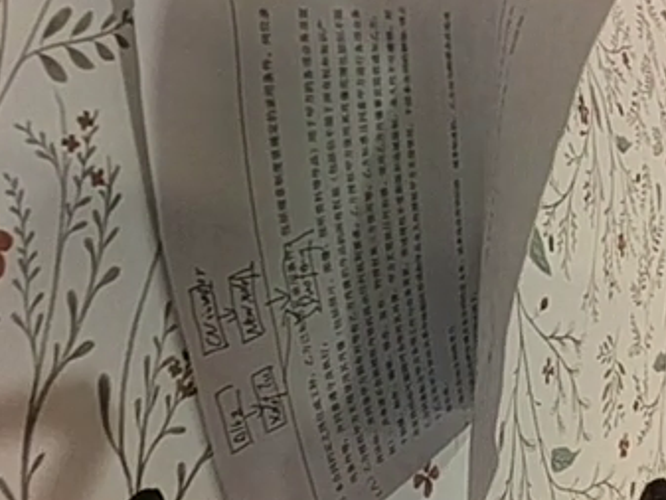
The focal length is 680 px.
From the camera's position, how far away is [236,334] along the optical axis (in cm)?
18.2

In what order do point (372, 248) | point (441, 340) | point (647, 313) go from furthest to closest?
point (647, 313)
point (441, 340)
point (372, 248)

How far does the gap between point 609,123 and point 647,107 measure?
93mm

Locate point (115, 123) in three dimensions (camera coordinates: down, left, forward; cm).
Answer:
(-3.0, 5.4, 15.8)

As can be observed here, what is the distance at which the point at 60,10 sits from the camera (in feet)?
0.480

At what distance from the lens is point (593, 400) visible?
351 millimetres

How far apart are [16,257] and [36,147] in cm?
2.5

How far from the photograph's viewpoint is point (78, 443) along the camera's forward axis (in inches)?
5.76

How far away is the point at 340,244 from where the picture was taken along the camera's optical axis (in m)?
0.214

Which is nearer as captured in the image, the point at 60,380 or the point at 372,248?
the point at 60,380

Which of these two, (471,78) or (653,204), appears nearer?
(471,78)

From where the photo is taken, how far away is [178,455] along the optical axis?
0.166 metres

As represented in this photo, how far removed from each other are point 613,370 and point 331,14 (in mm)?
276

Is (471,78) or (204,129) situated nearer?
(204,129)

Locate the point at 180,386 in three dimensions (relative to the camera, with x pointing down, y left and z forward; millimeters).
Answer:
(35, 39, 168)

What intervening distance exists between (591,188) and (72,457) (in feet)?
1.023

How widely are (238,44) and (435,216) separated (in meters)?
0.104

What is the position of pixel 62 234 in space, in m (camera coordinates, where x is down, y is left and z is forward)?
(-0.003, 0.062, 0.147)

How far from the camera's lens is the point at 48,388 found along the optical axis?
142mm

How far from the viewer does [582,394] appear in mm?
339

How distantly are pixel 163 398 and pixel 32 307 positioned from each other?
4.1 centimetres

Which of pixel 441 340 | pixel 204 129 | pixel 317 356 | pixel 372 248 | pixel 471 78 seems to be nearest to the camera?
pixel 204 129

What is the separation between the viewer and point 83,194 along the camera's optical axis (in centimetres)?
15.1
